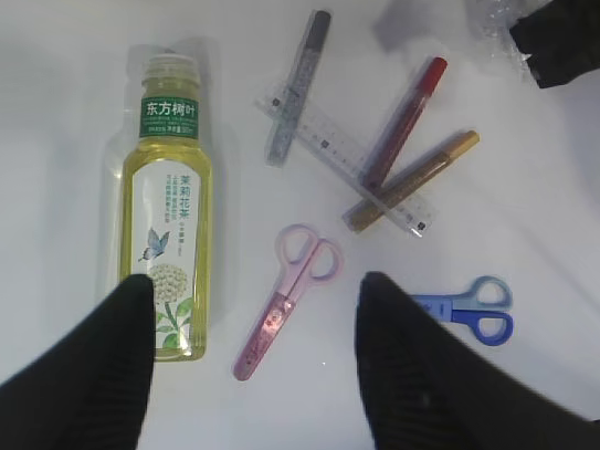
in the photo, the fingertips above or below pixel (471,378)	above
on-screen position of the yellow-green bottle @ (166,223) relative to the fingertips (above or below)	above
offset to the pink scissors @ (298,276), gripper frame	right: 3.6 cm, down: 15.4 cm and forward: 26.3 cm
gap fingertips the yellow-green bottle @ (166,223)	23.4 cm
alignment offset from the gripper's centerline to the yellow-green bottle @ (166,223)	left: 5.6 cm and down: 8.3 cm
